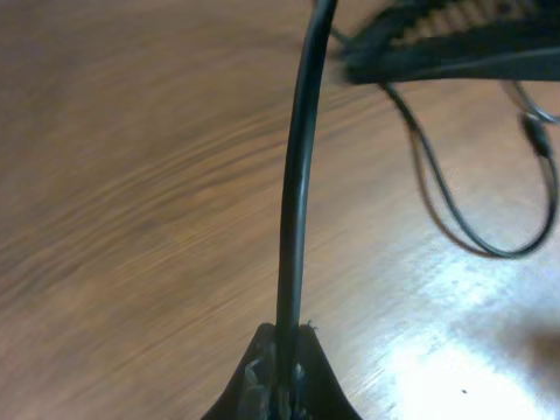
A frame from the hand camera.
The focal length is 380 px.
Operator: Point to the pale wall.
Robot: no pale wall in this image
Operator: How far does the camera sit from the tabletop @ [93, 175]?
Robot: 24 cm
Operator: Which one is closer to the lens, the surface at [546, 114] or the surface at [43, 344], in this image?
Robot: the surface at [43, 344]
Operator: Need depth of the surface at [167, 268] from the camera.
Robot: 24 cm
